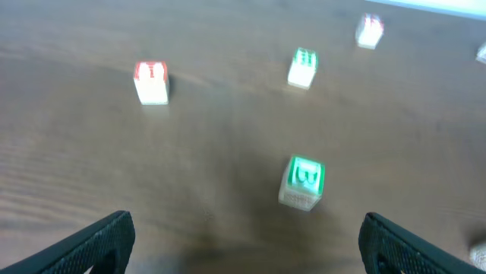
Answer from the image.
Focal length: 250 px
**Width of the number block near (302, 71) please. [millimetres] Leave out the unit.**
31

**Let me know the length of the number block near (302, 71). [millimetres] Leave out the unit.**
48

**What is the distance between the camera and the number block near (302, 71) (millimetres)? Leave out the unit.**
305

